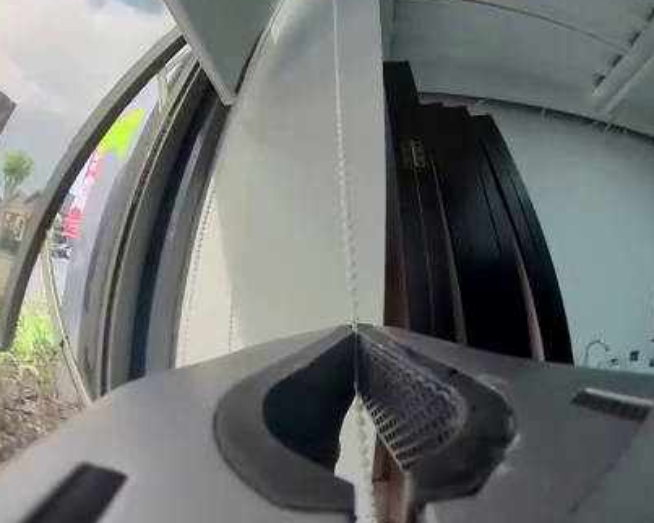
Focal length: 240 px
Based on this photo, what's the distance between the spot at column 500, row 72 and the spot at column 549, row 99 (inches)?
Approximately 18.9 in
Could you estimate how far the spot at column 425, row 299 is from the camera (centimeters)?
Approximately 31.0 cm
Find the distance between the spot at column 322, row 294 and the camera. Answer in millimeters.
Approximately 265 mm
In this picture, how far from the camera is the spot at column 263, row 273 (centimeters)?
Approximately 27.8 cm
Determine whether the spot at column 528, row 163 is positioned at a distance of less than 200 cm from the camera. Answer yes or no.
Yes
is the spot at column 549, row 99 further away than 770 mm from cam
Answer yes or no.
Yes
